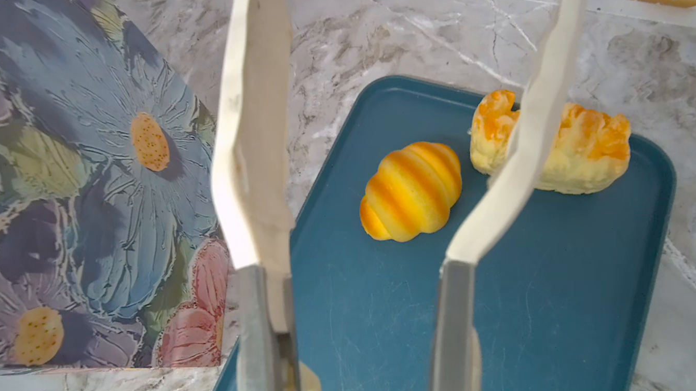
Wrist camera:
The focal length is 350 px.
is the teal tray at x=567, y=276 down or up from the striped croissant-like roll in the frame
Answer:
down
Left or right: which way does the teal tray at x=567, y=276 travel to reach the striped croissant-like roll in this shot?
Answer:
left
Is the striped croissant-like roll narrow enough for gripper fingers that max out at 4 cm? (Y/N)
Answer:
N.
